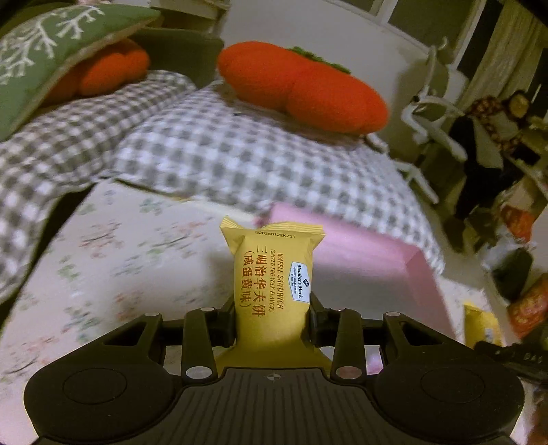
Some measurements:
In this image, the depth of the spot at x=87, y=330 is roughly 16.9 cm.
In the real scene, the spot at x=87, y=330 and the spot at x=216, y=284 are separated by 14.0 cm, point to point.
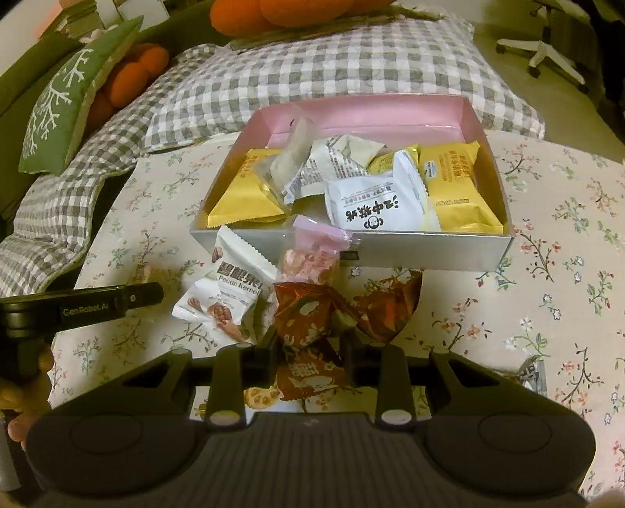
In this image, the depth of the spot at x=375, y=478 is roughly 3.9 cm.
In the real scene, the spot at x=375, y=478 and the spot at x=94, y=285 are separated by 38.6 cm, point to point.
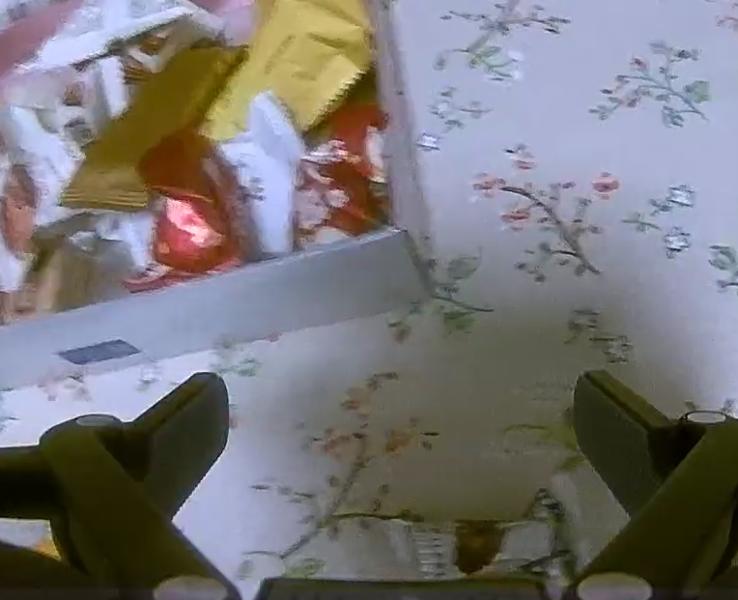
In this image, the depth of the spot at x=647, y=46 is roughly 27.7 cm.
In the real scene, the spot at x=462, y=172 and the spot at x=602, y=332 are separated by 8.5 cm, point to point.
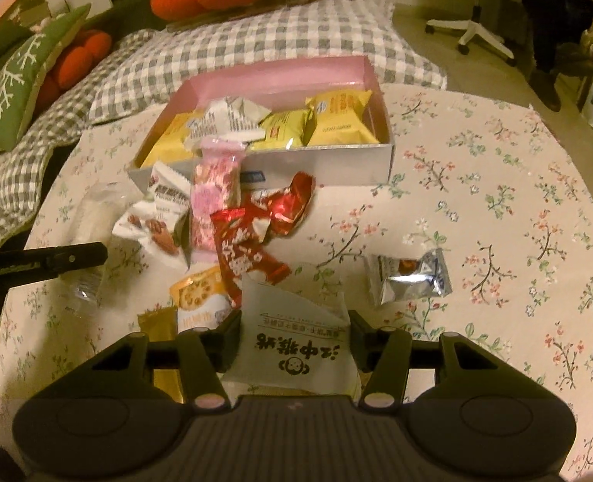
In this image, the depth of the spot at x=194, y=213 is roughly 21.7 cm.
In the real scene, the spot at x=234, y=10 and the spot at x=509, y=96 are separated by 116.4 cm, point to point.
